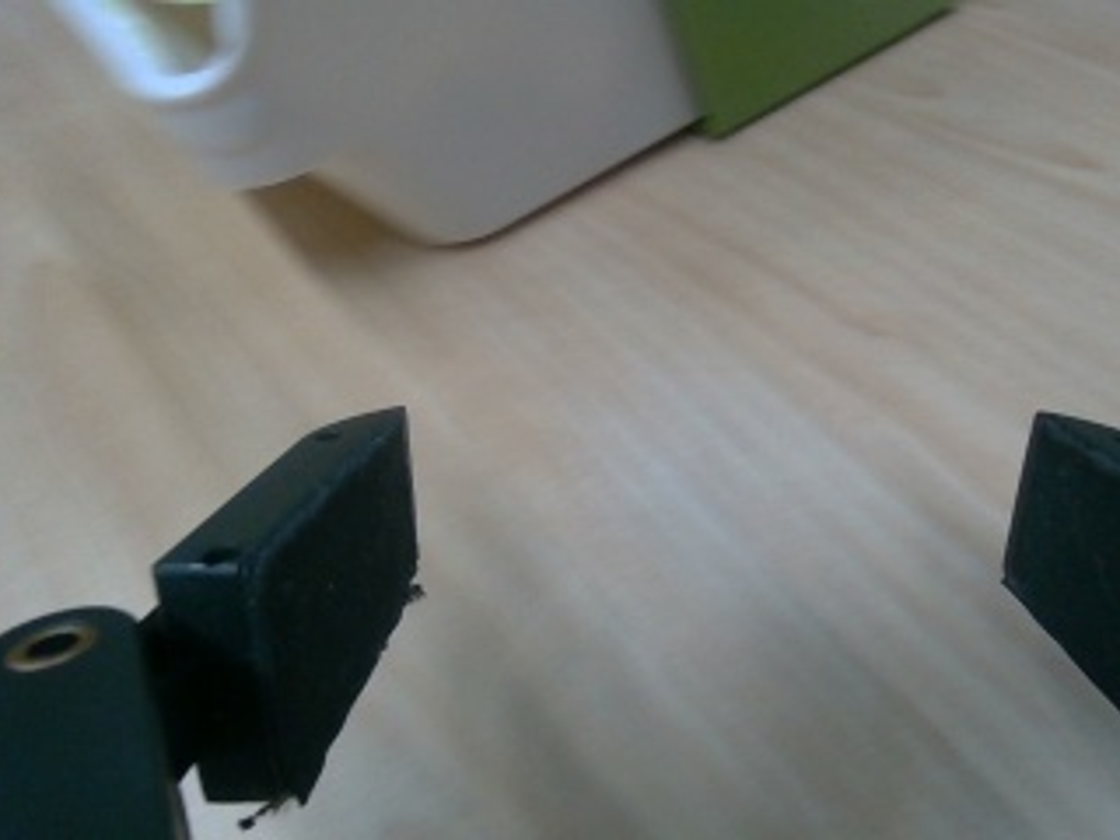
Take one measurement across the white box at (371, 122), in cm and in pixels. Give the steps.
Physical span ≈ 12.1 cm
Endpoints: (162, 122), (691, 122)
Span in the image = 691 − 162 = 529 px
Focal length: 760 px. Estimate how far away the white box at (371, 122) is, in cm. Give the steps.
Distance = focal length × physical span / span in the image = 760 × 12.1 / 529 = 17.4 cm
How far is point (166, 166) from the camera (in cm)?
20.4
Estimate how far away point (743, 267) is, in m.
0.178
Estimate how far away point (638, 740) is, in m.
0.115
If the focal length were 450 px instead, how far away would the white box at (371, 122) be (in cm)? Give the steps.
Distance = focal length × physical span / span in the image = 450 × 12.1 / 529 = 10.3 cm
